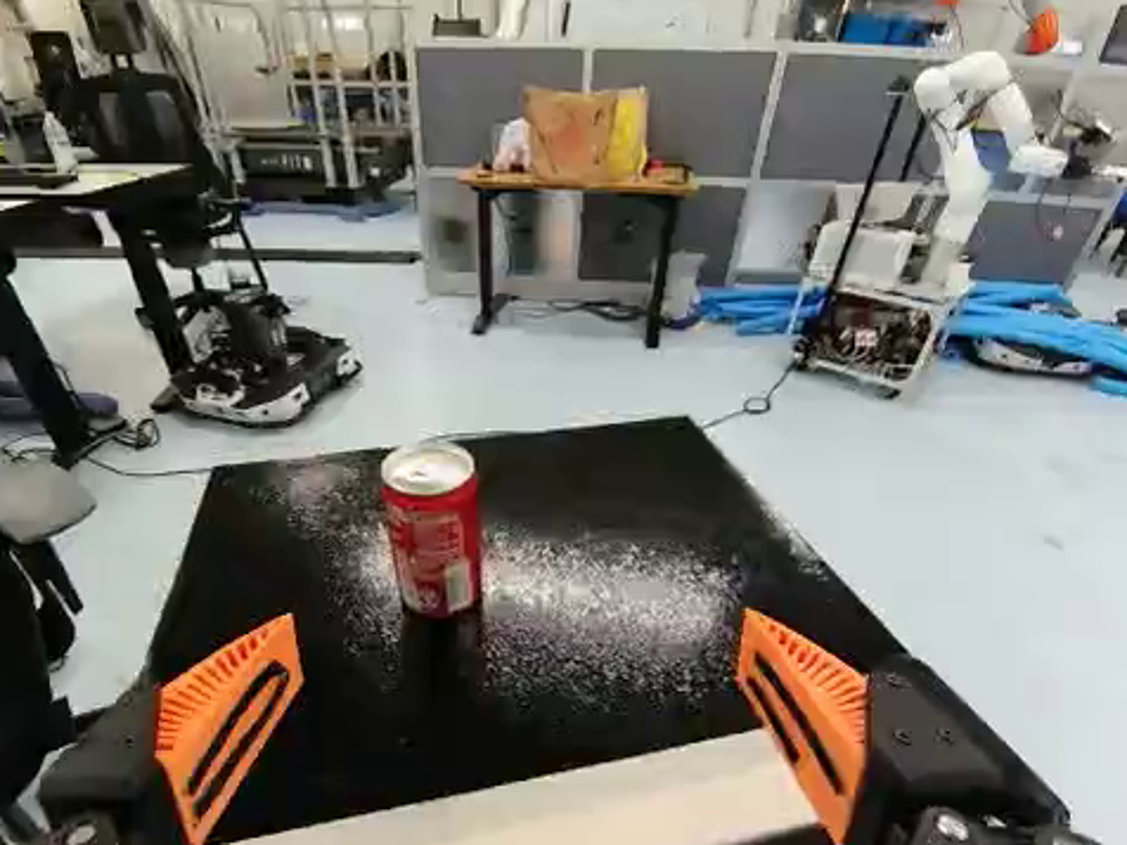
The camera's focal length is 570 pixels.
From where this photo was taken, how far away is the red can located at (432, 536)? 33.1 centimeters
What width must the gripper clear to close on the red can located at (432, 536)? 5.4 centimeters
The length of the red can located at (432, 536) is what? 11.5 centimeters
